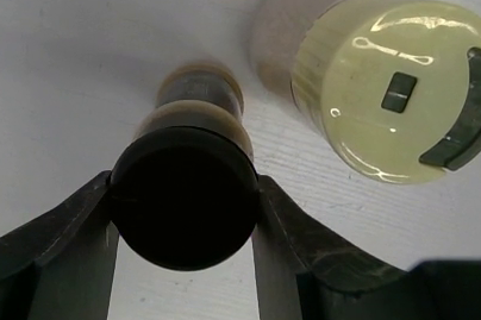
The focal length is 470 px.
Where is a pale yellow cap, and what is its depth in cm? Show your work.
Location: (401, 92)
Opposite edges: (346, 161), (427, 1)
Size in pixels = sqrt((427 - 346)**2 + (161 - 1)**2) = 179 px
True size ~ 4.2 cm
Distance = focal length * true size / size in pixels = 470 * 4.2 / 179 = 11.0 cm
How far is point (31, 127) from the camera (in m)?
0.228
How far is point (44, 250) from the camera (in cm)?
8.5
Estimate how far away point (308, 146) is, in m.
0.231
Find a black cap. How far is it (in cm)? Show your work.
Location: (185, 196)
Opposite edges: (111, 198), (257, 198)
Size in pixels = 257 - 111 = 146 px
True size ~ 3.9 cm
Distance = focal length * true size / size in pixels = 470 * 3.9 / 146 = 12.6 cm
